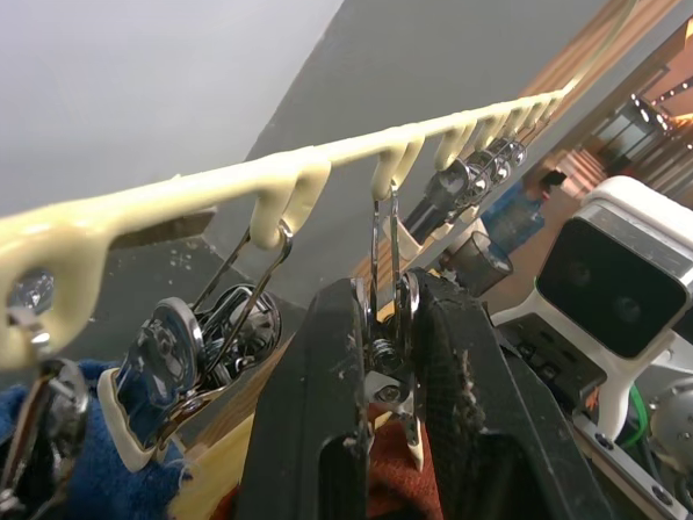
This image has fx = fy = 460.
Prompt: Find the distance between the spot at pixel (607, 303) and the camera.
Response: 5.6 inches

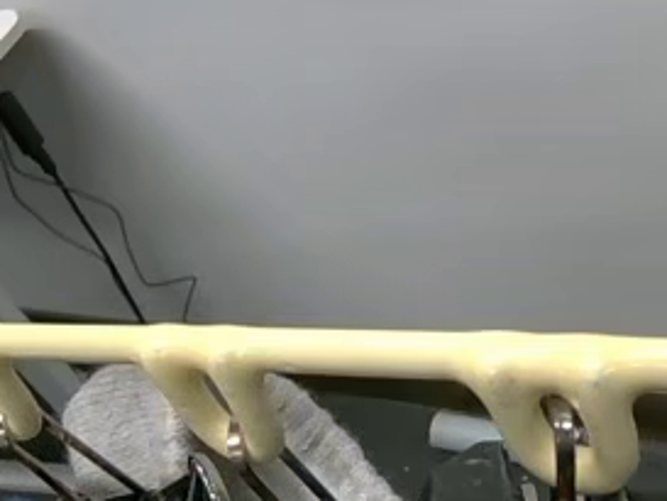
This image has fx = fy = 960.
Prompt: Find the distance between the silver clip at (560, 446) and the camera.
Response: 3.1 inches

